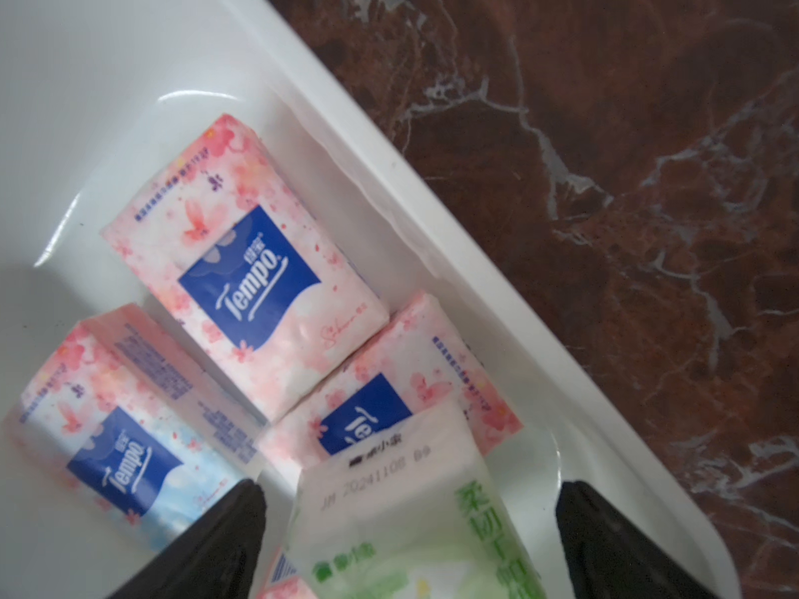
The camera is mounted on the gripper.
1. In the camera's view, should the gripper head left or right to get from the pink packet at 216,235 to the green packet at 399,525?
right
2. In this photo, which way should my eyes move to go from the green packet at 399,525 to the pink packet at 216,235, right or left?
left
